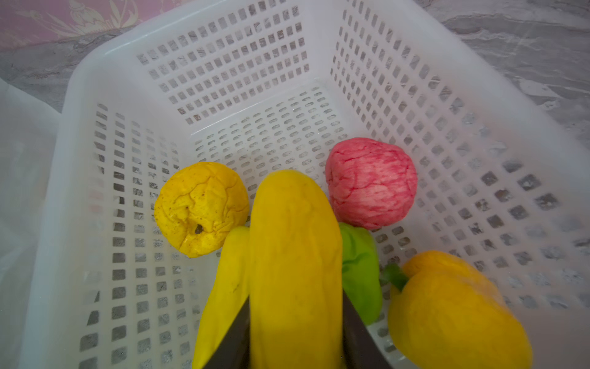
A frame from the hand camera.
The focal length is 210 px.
### To get the round yellow fruit seen at [200, 207] over to the pink-red fruit seen at [370, 181], would it have to go right or left in the image?
A. right B. left
A.

### Which horizontal direction in the frame leads the white perforated basket seen at [223, 64] to the pink-red fruit seen at [370, 181]?
A. right B. left
A.

### On which side of the yellow pepper-shaped fruit seen at [447, 303] does the gripper appear in the picture, right or left?
A. right B. left
B.

### In the image, does the white perforated basket seen at [223, 64] appear up or down from the yellow pepper-shaped fruit seen at [447, 303]?
A. down B. up
B.

### Does pushing the gripper 3 centimetres ahead make its fingertips overshoot the pink-red fruit seen at [370, 181]?
A. Yes B. No
B.

